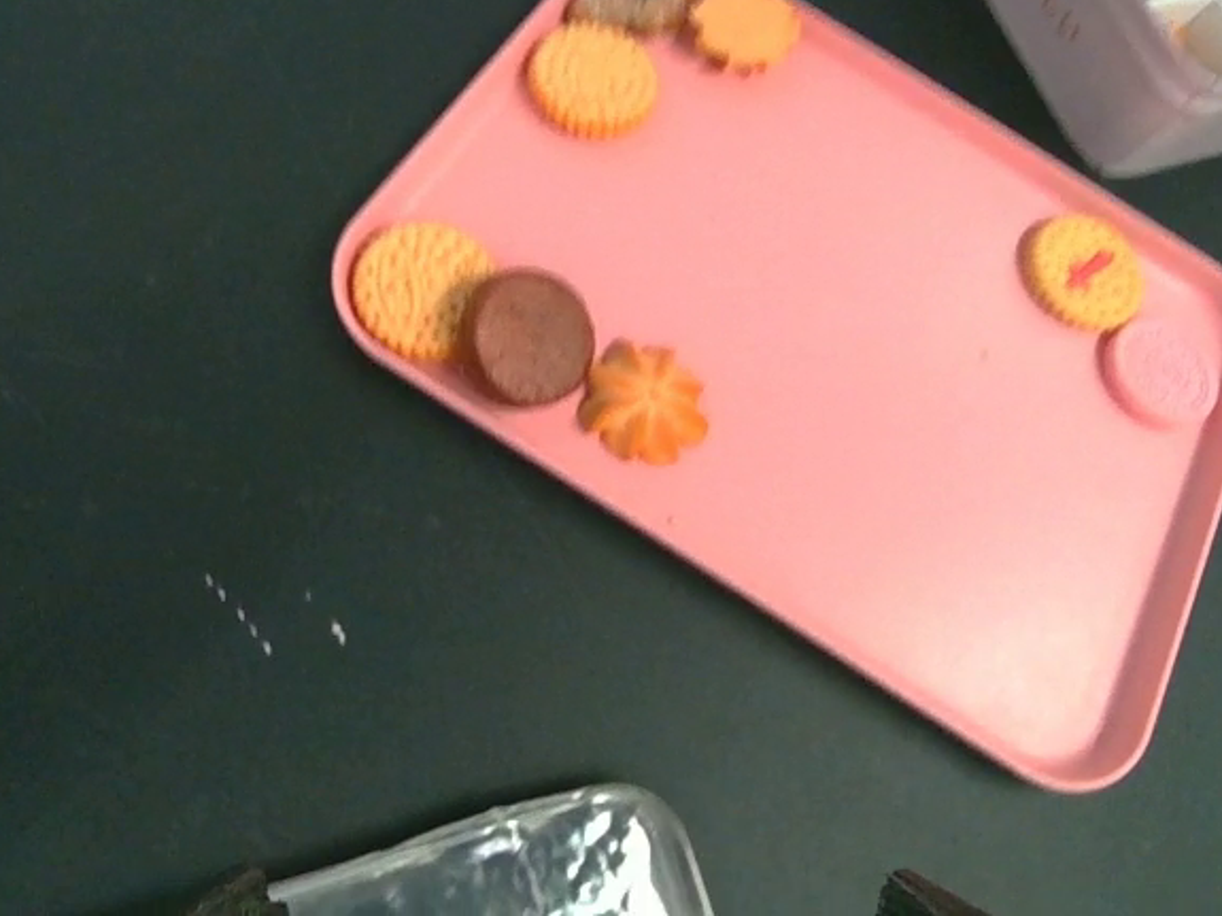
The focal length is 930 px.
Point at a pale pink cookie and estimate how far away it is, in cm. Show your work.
Pixel: (1159, 372)
Edges: (1115, 332), (1202, 419)
Size in the image = sqrt((1202 - 1115)**2 + (419 - 332)**2) = 123 px
Real size ~ 4.5 cm
Distance = focal length * real size / size in the image = 930 * 4.5 / 123 = 34.0 cm
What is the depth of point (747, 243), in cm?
33.9
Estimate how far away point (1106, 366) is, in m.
0.345
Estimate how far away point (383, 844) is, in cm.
25.7
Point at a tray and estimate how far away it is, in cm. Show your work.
Pixel: (927, 496)
Edges: (461, 96), (1199, 571)
Size in the image = sqrt((1199 - 461)**2 + (571 - 96)**2) = 878 px
Real size ~ 30.6 cm
Distance = focal length * real size / size in the image = 930 * 30.6 / 878 = 32.4 cm
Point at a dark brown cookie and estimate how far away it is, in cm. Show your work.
Pixel: (525, 330)
Edges: (529, 268), (529, 404)
Size in the image = 404 - 268 = 136 px
Real size ~ 4.3 cm
Distance = focal length * real size / size in the image = 930 * 4.3 / 136 = 29.4 cm
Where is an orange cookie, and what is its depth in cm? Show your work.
Pixel: (589, 71)
Edges: (528, 79), (657, 79)
Size in the image = 657 - 528 = 129 px
Real size ~ 4.8 cm
Distance = focal length * real size / size in the image = 930 * 4.8 / 129 = 34.6 cm
